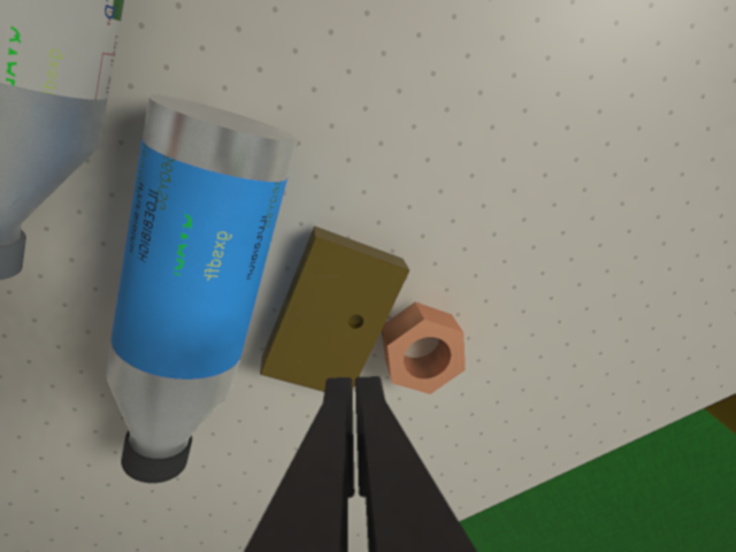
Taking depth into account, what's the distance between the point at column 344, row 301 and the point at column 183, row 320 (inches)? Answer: 2.9 inches
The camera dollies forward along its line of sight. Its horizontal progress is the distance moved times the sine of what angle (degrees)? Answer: 24 degrees
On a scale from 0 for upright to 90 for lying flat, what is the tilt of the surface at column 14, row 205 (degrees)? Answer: 30 degrees
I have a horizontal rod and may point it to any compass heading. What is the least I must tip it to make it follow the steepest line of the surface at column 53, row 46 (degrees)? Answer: 48 degrees
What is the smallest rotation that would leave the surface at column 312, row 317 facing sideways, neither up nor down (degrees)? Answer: 90 degrees
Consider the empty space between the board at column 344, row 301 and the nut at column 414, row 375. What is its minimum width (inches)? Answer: 0.2 inches
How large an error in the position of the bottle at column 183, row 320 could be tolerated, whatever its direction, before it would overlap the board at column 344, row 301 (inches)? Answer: 0.5 inches
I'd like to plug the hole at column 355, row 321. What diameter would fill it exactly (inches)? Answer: 0.3 inches
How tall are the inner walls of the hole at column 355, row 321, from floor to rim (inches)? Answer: 0.2 inches
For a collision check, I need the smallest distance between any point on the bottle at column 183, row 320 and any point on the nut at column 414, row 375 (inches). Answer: 2.6 inches
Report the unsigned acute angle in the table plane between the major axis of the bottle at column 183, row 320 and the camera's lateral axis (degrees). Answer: 72 degrees
